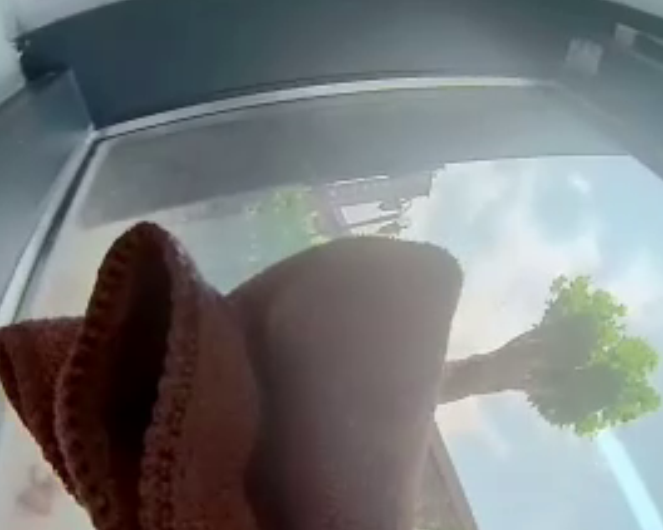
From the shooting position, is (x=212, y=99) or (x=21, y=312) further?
(x=212, y=99)

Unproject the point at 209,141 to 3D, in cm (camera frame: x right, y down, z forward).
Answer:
(-12.8, -13.4, 39.6)

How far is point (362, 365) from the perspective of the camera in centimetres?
6.4

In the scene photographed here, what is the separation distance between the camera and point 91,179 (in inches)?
13.18

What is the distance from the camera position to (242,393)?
0.205 feet

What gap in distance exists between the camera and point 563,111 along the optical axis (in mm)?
457

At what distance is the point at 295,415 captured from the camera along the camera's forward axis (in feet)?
0.205

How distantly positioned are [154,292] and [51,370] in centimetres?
2.6

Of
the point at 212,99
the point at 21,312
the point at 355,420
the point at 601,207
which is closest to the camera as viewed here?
the point at 355,420

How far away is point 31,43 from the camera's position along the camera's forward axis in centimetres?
30.5

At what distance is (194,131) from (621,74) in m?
0.503

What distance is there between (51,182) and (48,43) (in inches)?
6.79

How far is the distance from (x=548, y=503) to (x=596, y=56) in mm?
524

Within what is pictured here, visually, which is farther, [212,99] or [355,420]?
[212,99]

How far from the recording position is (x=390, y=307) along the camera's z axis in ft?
0.227

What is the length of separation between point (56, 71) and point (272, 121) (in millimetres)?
236

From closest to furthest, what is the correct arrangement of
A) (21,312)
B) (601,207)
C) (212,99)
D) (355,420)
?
1. (355,420)
2. (21,312)
3. (601,207)
4. (212,99)

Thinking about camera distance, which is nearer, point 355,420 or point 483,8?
point 355,420

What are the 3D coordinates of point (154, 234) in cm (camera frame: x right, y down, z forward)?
(-3.3, -0.6, 6.7)

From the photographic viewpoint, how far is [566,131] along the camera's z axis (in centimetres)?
42.3

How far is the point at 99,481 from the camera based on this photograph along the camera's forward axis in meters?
0.049

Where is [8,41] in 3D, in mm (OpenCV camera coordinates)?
(-311, -237, 290)
